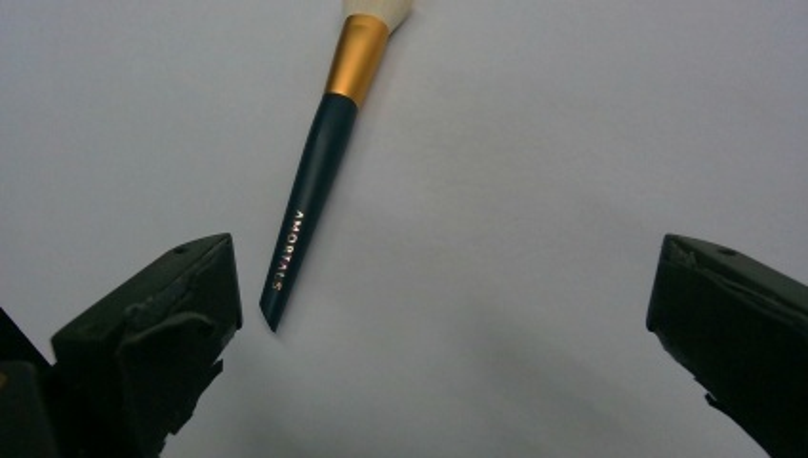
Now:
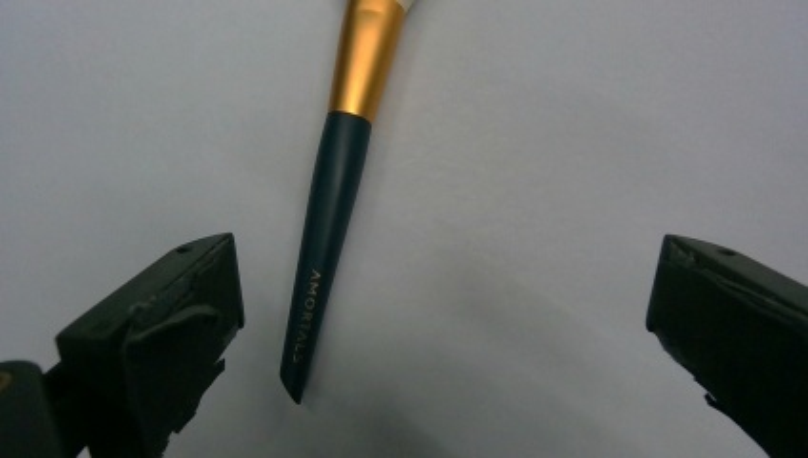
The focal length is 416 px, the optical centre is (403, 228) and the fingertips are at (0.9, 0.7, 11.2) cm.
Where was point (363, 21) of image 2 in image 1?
[355, 33]
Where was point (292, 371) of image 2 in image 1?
[270, 299]
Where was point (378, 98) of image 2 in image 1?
[366, 89]
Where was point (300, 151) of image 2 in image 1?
[300, 133]
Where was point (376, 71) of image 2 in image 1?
[365, 67]
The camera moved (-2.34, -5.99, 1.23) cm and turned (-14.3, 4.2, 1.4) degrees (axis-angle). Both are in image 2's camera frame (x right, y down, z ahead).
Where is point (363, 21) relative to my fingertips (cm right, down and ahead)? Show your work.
In image 1: (355, 33)
Lens distortion: small
With the camera's turn undone = (355, 33) rotated by (14.3, -4.2, -1.4) degrees = (305, -116)
Disparity in y = -116 − 21 = -137 px
Pixels from centre = -116 − 228 = -344 px
Depth = (focal length × move down − pixels from centre × move ahead) ÷ disparity = (416 × (-5.99) − (-344) × 1.23) ÷ (-137) = (-2491.84 − (-423.12)) ÷ (-137) = -2068.72 ÷ (-137) = 15.1 cm
Right of the camera = (x − centre x) × depth ÷ focal length = (363 − 403) × 15.1 ÷ 416 = -1.5 cm
Down from the camera = (y − centre y) × depth ÷ focal length = (21 − 228) × 15.1 ÷ 416 = -7.5 cm
From the fingertips = (right, down, depth) − fingertips = (-1.5, -7.5, 15.1) − (0.9, 0.7, 11.2) = (-2.4, -8.2, 3.9) cm
Would the fingertips close on that exact spot? no
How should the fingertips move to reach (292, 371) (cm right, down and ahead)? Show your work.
In image 1: (270, 299)
Lens distortion: small
With the camera's turn undone = (270, 299) rotated by (14.3, -4.2, -1.4) degrees = (238, 199)
Disparity in y = 199 − 371 = -172 px
Pixels from centre = 199 − 228 = -29 px
Depth = (focal length × move down − pixels from centre × move ahead) ÷ disparity = (416 × (-5.99) − (-29) × 1.23) ÷ (-172) = (-2491.84 − (-35.67)) ÷ (-172) = -2456.17 ÷ (-172) = 14.3 cm
Right of the camera = (x − centre x) × depth ÷ focal length = (292 − 403) × 14.3 ÷ 416 = -3.8 cm
Down from the camera = (y − centre y) × depth ÷ focal length = (371 − 228) × 14.3 ÷ 416 = 4.9 cm
From the fingertips = (right, down, depth) − fingertips = (-3.8, 4.9, 14.3) − (0.9, 0.7, 11.2) = (-4.7, 4.2, 3.1) cm
Would the fingertips close on that exact spot? no
